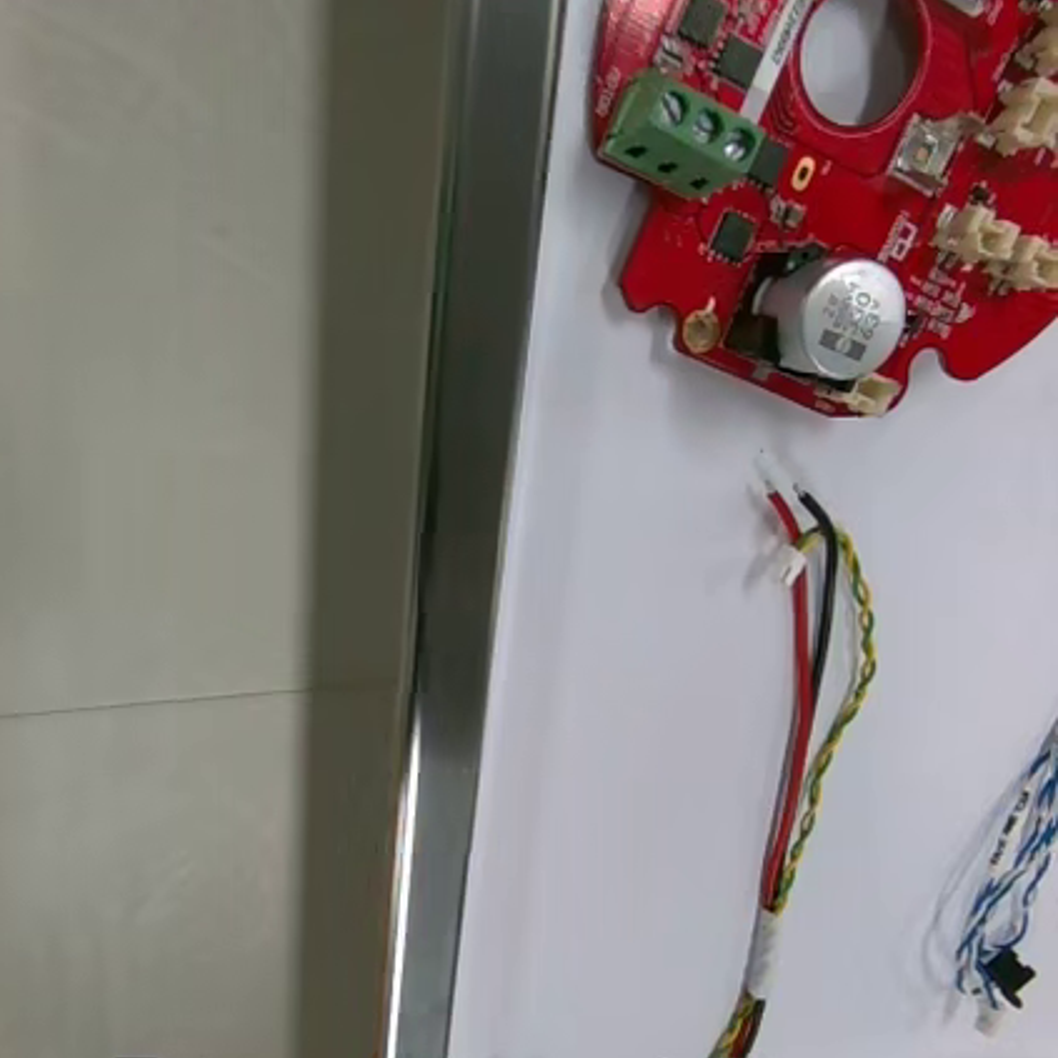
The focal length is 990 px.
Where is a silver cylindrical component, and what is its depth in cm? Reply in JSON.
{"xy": [826, 316], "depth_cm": 14.0}
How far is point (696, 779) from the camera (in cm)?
19.3
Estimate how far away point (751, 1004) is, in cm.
23.0
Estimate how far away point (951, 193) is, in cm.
14.7
